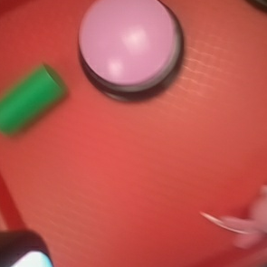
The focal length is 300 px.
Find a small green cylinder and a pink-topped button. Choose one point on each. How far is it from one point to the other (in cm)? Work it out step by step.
Small green cylinder: pixel (26, 99), depth ≈ 23.7 cm
Pink-topped button: pixel (130, 43), depth ≈ 21.2 cm
Gap in the image plane ≈ 9.4 cm
Depth gap = 23.7 − 21.2 = 2.5 cm
Distance = √(gap in the image plane² + depth gap²) = √(9.4² + 2.5²) = 9.7 cm
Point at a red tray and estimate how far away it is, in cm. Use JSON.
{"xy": [193, 147], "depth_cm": 25.6}
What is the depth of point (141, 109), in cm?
25.6
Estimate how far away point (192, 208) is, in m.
0.257
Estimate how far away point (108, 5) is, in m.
0.213
